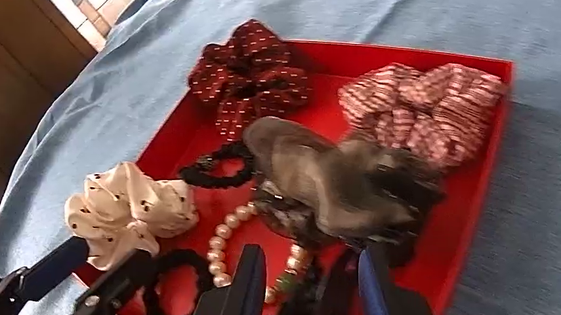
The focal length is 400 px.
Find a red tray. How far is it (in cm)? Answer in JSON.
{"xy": [445, 226], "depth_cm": 20.8}
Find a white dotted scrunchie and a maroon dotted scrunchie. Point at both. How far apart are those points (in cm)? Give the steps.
White dotted scrunchie: pixel (130, 207), depth ≈ 24.2 cm
Maroon dotted scrunchie: pixel (251, 76), depth ≈ 30.4 cm
Difference across the image ≈ 11.9 cm
Depth difference = 30.4 - 24.2 = 6.2 cm
Total distance = sqrt(difference across the image^2 + depth difference^2) = sqrt(11.9^2 + 6.2^2) = 13.4 cm
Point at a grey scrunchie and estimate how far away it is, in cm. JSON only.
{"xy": [336, 185], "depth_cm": 16.2}
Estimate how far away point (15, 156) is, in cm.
79.0
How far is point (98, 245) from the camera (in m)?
0.234
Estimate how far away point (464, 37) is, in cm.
29.1
